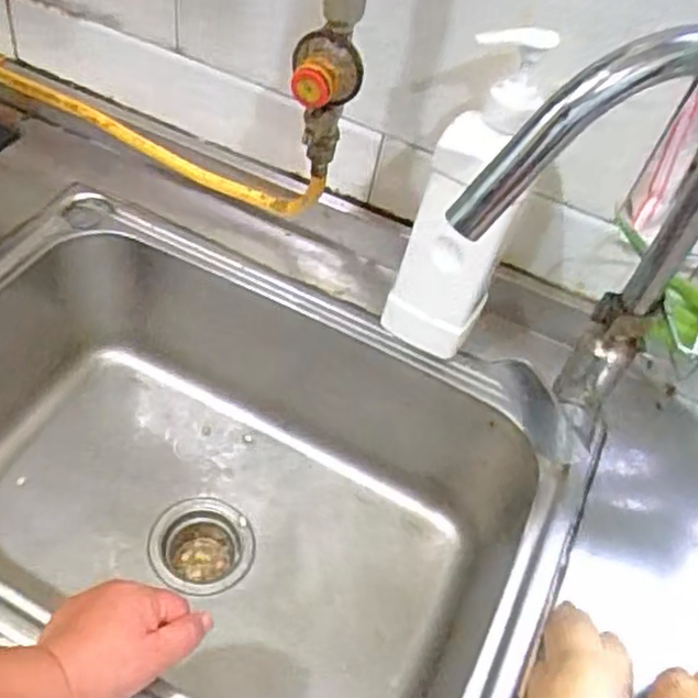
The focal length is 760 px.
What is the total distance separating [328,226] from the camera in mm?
808

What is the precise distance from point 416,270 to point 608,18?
0.803 feet

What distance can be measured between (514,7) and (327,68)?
154mm

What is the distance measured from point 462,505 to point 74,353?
1.564 ft

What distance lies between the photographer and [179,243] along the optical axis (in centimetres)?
79.4

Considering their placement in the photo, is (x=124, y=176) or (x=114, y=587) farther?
(x=124, y=176)

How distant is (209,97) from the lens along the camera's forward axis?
78.2 cm

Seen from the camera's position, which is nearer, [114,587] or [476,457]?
[114,587]

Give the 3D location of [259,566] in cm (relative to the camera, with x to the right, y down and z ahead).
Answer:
(-9.5, 23.0, 79.0)

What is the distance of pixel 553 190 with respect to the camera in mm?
684

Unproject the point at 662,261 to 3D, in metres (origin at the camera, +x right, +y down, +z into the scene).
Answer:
(0.212, -0.059, 0.546)

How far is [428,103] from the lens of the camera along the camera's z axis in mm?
694

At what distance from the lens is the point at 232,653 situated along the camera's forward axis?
720 millimetres

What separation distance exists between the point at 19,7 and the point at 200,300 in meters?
0.367

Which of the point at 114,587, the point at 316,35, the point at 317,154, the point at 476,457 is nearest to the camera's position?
the point at 114,587

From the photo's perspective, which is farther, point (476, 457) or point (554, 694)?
point (476, 457)

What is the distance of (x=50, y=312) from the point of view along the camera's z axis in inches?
33.84

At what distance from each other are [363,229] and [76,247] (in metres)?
0.306

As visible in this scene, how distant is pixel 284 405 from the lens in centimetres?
86.9

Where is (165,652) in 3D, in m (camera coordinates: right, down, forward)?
(-0.121, 0.200, 0.486)

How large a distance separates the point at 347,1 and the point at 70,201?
379 mm

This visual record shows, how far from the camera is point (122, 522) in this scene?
76.6cm

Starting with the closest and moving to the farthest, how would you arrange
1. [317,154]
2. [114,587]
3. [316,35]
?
[114,587]
[316,35]
[317,154]
